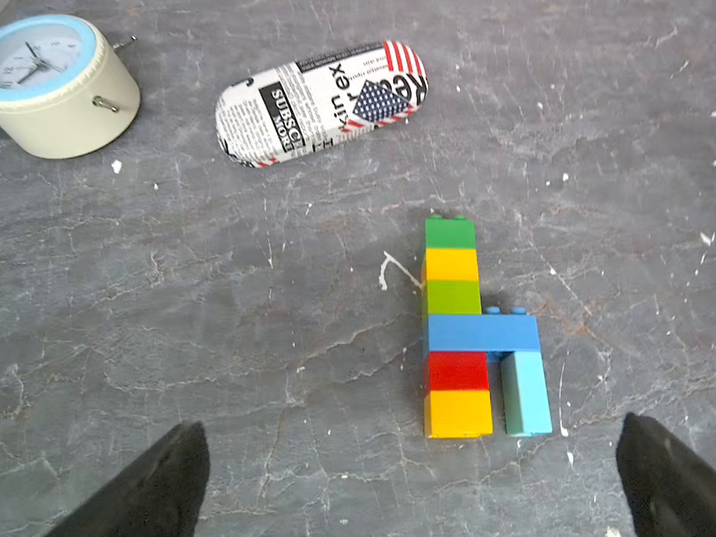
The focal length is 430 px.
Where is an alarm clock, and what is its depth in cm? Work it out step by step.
Location: (50, 89)
Edge pixels: (26, 150), (62, 14)
Span in pixels = √((62 - 26)² + (150 - 14)²) = 141 px
Physical span ≈ 9.0 cm
Distance from the camera = focal length × physical span / span in pixels = 430 × 9.0 / 141 = 27.4 cm
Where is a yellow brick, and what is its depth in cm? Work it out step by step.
Location: (455, 412)
Edge pixels: (425, 414), (491, 414)
Span in pixels = 491 - 425 = 66 px
Physical span ≈ 3.4 cm
Distance from the camera = focal length × physical span / span in pixels = 430 × 3.4 / 66 = 22.2 cm
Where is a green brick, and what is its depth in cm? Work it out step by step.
Location: (446, 233)
Edge pixels: (426, 232), (474, 232)
Span in pixels = 474 - 426 = 48 px
Physical span ≈ 3.1 cm
Distance from the camera = focal length × physical span / span in pixels = 430 × 3.1 / 48 = 27.8 cm
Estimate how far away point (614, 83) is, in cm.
39.4
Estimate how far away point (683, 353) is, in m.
0.280
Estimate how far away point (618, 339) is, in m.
0.280
